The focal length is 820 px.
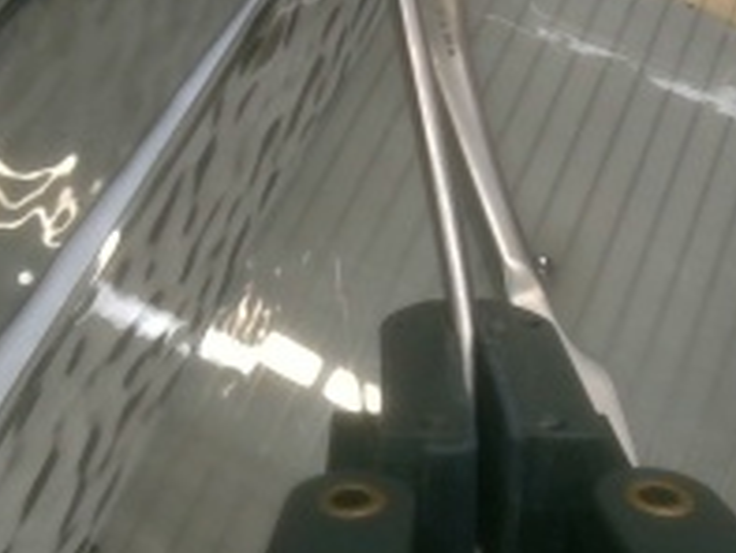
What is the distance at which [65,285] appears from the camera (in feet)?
0.724

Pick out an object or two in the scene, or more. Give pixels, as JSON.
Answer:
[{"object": "thin metal utensil", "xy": [424, 102]}]

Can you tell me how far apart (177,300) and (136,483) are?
0.052 metres

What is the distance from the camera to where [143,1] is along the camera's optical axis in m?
0.201

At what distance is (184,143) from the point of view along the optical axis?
0.152 m

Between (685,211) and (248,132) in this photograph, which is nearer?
(248,132)

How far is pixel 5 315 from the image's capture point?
0.687ft

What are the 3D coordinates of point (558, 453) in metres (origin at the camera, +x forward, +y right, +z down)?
(0.073, 0.018, 0.016)

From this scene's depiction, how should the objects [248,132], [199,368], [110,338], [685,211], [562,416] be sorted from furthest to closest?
[685,211] → [199,368] → [248,132] → [110,338] → [562,416]

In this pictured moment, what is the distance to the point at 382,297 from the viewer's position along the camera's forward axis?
0.222 m

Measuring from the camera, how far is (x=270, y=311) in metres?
0.219

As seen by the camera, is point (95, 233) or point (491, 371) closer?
point (491, 371)

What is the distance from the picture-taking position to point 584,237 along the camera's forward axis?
23.2 centimetres

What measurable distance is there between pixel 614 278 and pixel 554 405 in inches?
6.20

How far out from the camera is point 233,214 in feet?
0.638

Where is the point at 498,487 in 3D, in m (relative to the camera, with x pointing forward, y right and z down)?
(0.077, 0.013, 0.020)

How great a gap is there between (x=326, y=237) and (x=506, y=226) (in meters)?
0.050

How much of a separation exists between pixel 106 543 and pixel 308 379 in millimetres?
63
